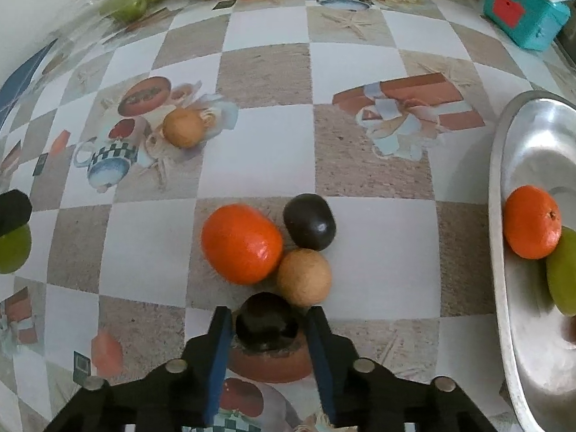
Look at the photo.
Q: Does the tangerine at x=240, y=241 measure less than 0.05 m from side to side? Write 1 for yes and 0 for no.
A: 1
